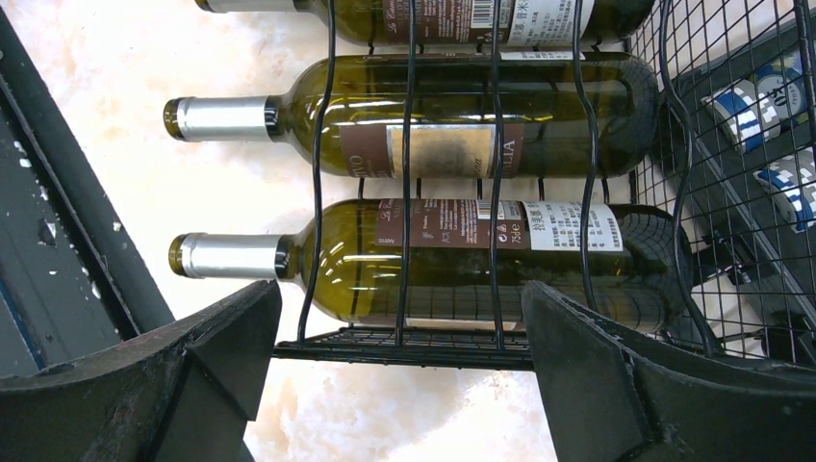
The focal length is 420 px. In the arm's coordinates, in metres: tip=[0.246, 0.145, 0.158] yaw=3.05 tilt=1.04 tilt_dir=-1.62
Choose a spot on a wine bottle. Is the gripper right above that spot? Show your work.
Wine bottle: at (545, 149)
Going straight down, the gripper lands at: (405, 294)
Error right in the picture ≈ 0.075 m
Error up in the picture ≈ 0.081 m
Picture right, in the arm's axes = (cos(yaw), sin(yaw)) = (cos(3.05), sin(3.05)) = (-0.996, 0.091)
Picture up, in the arm's axes = (-sin(yaw), cos(yaw)) = (-0.091, -0.996)
Move = error right · picture right + error up · picture up = 0.075 · (-0.996, 0.091) + 0.081 · (-0.091, -0.996) = (-0.082, -0.074) m
Goal = tip + move = (0.246, 0.145) + (-0.082, -0.074) = (0.164, 0.071) m
Length of the move = √((-0.082)² + (-0.074)²) = 0.110 m
Lined up (within 0.02 m)? 0.110 ≥ 0.02, so no
